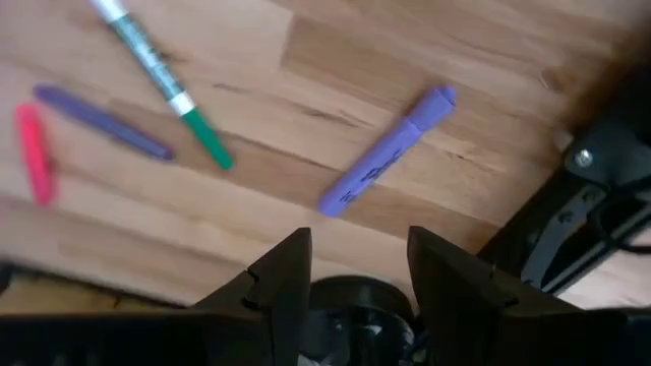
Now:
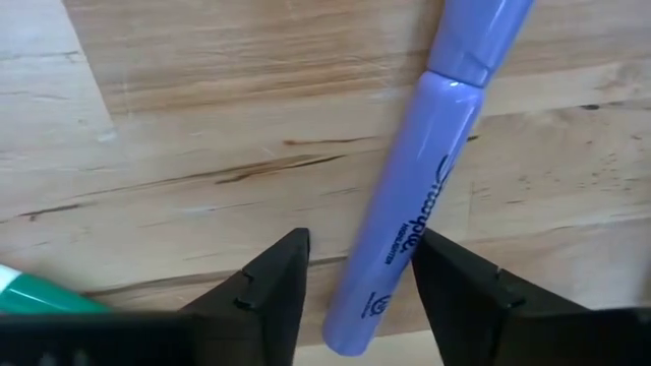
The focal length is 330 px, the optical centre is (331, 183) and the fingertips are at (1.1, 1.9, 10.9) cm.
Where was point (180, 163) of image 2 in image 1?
[294, 96]
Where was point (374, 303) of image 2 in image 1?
[347, 196]
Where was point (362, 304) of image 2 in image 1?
[342, 195]
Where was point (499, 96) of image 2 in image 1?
[430, 136]
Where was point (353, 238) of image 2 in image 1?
[349, 164]
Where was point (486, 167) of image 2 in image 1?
[414, 161]
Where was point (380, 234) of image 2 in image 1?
[361, 165]
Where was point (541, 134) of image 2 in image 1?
[439, 158]
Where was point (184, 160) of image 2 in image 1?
[296, 96]
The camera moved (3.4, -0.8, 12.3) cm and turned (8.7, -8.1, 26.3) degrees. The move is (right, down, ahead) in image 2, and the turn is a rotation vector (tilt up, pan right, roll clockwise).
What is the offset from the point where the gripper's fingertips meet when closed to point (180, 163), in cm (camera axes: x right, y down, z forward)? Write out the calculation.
Match in image 1: (294, 96)
Lens distortion: small
Without the rotation = (294, 96) rotated by (-8.7, 8.1, -26.3) degrees = (317, 161)
Parallax in x = 317 - 180 = 137 px
Pixels from centre = 317 - 331 = -14 px
Depth = (focal length * move right - pixels from centre * move ahead) / parallax = (330 * 3.4 - (-14) * 12.3) / 137 = (1122 - (-172.2)) / 137 = 1294.2 / 137 = 9.4 cm
Right of the camera = (x - centre x) * depth / focal length = (180 - 331) * 9.4 / 330 = -4.3 cm
Down from the camera = (y - centre y) * depth / focal length = (163 - 183) * 9.4 / 330 = -0.6 cm
Offset = (right, down, depth) - fingertips = (-4.3, -0.6, 9.4) - (1.1, 1.9, 10.9) = (-5.4, -2.5, -1.5) cm
Between the fingers? no
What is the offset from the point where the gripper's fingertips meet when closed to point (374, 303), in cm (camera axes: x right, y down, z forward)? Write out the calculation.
Match in image 1: (347, 196)
Lens distortion: small
Without the rotation = (347, 196) rotated by (-8.7, 8.1, -26.3) degrees = (409, 226)
Parallax in y = 226 - 303 = -77 px
Pixels from centre = 226 - 183 = 43 px
Depth = (focal length * move down - pixels from centre * move ahead) / parallax = (330 * (-0.8) - 43 * 12.3) / (-77) = (-264 - 528.9) / (-77) = -792.9 / (-77) = 10.3 cm
Right of the camera = (x - centre x) * depth / focal length = (374 - 331) * 10.3 / 330 = 1.3 cm
Down from the camera = (y - centre y) * depth / focal length = (303 - 183) * 10.3 / 330 = 3.7 cm
Offset = (right, down, depth) - fingertips = (1.3, 3.7, 10.3) - (1.1, 1.9, 10.9) = (0.2, 1.8, -0.6) cm
Between the fingers? maybe
